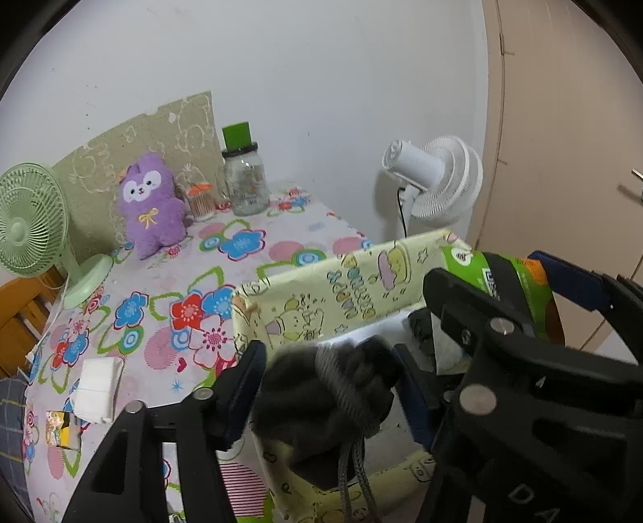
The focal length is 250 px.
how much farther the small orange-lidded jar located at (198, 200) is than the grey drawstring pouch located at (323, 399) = 405 mm
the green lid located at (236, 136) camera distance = 408 mm
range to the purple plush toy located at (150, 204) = 398 mm
